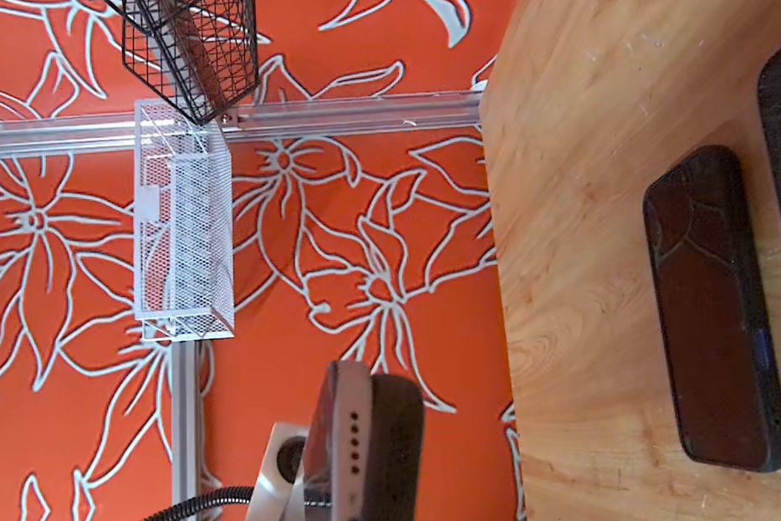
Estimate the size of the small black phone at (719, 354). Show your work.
True span ≈ 14.9 cm
Opposite edges: (684, 159), (740, 468)
Span in pixels = √((740 - 684)² + (468 - 159)²) = 314 px
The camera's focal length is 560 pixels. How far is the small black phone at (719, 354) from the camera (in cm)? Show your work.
Distance from the camera = focal length × true span / span in pixels = 560 × 14.9 / 314 = 26.6 cm
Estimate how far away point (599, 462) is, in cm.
45.8
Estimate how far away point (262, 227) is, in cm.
80.2
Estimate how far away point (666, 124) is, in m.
0.334
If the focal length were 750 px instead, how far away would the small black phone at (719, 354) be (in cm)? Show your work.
Distance from the camera = focal length × true span / span in pixels = 750 × 14.9 / 314 = 35.6 cm
